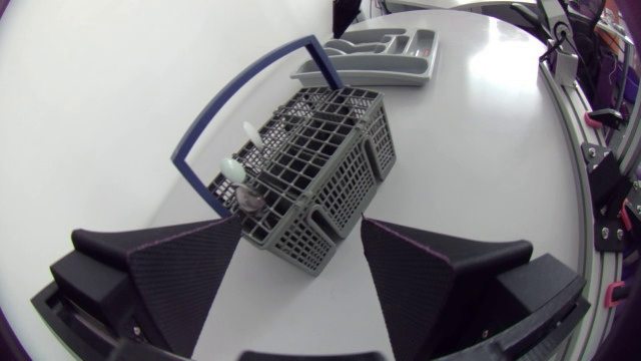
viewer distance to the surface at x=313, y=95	12.3 inches.
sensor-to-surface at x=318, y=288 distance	10.0 inches.
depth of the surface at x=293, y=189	8.5 inches.
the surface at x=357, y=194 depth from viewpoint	10.8 inches.
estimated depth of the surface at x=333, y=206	9.5 inches.
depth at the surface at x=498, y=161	9.6 inches.
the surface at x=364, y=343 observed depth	7.3 inches.
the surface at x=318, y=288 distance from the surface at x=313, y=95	10.2 inches.
